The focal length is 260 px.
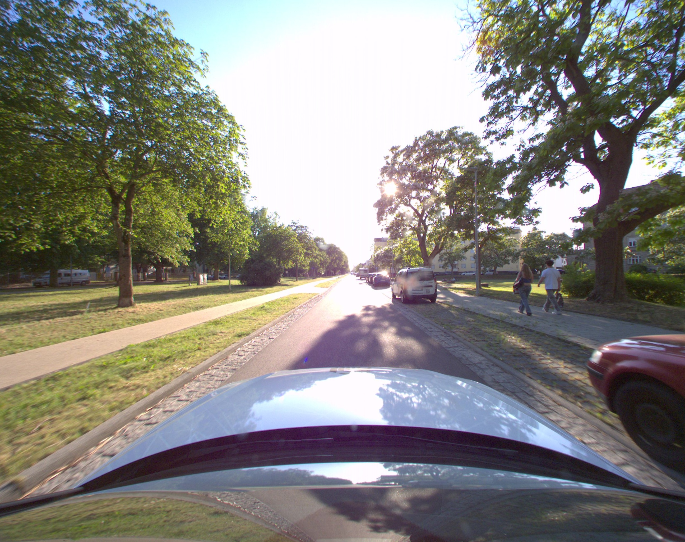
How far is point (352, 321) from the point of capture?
788 cm

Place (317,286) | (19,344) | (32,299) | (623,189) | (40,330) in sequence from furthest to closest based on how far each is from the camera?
(317,286), (32,299), (623,189), (40,330), (19,344)

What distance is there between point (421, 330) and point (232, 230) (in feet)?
49.6

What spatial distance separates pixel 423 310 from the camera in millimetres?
10190

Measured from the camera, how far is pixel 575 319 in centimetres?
705

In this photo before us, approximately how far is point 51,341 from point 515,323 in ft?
35.7

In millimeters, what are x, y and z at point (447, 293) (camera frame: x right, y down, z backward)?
(6376, 1521, -16388)

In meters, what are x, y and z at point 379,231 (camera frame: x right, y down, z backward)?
(4.10, -4.70, -32.62)

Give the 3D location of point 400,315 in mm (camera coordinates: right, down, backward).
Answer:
(1902, 1640, -9191)

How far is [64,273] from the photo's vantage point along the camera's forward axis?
3682cm

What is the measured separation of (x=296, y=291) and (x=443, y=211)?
1483cm

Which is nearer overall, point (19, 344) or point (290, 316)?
point (19, 344)

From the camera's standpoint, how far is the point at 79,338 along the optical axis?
19.0ft

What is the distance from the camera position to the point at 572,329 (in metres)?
5.99

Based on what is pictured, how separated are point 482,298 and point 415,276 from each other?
12.0 feet

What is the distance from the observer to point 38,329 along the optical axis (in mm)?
6042

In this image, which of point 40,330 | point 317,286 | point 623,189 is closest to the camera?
point 40,330

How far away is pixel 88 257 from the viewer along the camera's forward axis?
30.5 metres

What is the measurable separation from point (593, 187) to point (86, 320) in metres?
17.2

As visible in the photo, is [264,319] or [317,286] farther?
[317,286]

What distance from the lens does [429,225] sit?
30246 mm

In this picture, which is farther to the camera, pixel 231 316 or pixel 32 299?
pixel 32 299

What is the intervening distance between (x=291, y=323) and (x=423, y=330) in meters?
4.00
